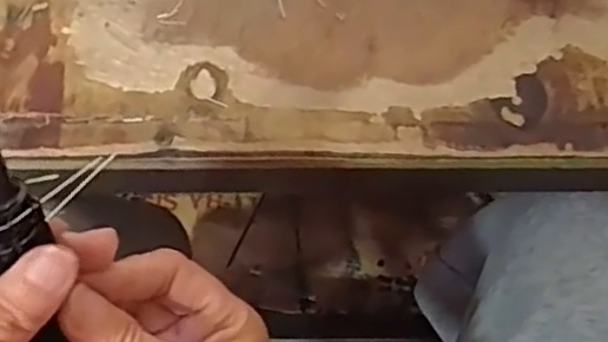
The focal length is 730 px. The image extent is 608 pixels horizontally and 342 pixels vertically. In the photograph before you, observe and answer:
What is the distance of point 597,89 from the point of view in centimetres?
37.8

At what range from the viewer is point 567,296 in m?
0.39

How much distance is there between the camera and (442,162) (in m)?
0.38

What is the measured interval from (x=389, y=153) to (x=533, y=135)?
0.07 metres

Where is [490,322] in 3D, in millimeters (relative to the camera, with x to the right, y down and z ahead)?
(111, 90, 416)

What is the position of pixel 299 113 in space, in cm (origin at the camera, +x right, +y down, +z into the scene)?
(-0.2, -3.0, 38.5)

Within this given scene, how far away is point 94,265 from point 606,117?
0.862 feet

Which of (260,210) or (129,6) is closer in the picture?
(129,6)

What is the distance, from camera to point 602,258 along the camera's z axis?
382 millimetres

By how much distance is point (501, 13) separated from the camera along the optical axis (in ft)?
1.32

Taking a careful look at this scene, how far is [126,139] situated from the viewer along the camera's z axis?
1.273 ft

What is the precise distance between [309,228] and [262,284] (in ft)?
0.36

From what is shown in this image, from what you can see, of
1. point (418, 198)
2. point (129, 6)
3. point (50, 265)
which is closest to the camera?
point (50, 265)

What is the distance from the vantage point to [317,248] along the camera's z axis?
108.6 cm

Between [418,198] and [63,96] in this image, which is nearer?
[63,96]

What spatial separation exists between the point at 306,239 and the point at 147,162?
0.72m

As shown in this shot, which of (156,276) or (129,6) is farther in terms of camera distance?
(129,6)

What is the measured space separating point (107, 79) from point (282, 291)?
0.71 m

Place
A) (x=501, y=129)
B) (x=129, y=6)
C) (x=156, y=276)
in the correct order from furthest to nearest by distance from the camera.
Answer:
(x=129, y=6) → (x=501, y=129) → (x=156, y=276)

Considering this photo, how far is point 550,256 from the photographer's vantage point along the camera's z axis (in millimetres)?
397

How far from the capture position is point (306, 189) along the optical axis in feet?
3.63

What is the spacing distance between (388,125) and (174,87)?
115 millimetres

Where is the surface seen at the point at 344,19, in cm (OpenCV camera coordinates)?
(2.3, -8.4, 40.9)
